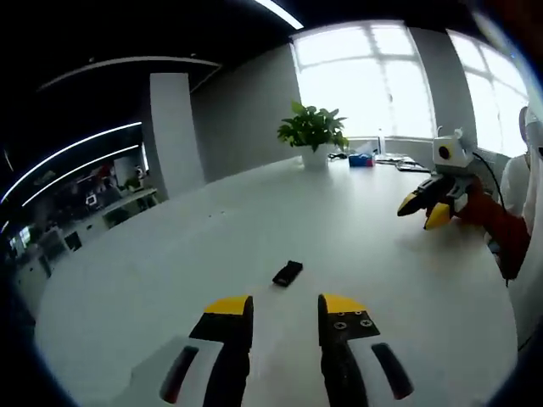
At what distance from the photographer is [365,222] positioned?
30.7 centimetres

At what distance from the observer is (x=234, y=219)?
1.381 ft

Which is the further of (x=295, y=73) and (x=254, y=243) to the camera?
(x=295, y=73)

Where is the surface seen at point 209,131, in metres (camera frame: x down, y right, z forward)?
(-1.554, -1.333, 2.940)

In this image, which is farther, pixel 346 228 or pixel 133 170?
pixel 133 170

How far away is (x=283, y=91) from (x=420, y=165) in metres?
2.036

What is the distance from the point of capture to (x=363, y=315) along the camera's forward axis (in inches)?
2.98

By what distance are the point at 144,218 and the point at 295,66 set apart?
2448mm

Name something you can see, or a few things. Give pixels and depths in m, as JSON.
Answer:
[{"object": "potted green plant", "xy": [313, 136], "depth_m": 0.791}, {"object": "white table", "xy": [170, 280], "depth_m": 0.229}, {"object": "small black plastic buckle", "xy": [288, 273], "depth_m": 0.211}]

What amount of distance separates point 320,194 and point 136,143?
6.019 metres

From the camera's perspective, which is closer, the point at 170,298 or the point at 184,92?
the point at 170,298

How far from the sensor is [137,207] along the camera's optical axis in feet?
10.378

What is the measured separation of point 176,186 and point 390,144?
2.845 meters

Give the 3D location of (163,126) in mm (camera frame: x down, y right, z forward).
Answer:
(-1199, -1608, 1881)

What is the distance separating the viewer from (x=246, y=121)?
98.46 inches

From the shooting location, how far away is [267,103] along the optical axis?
2.208 metres

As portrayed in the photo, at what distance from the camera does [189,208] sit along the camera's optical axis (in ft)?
1.954

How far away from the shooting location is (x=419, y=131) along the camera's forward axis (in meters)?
1.492
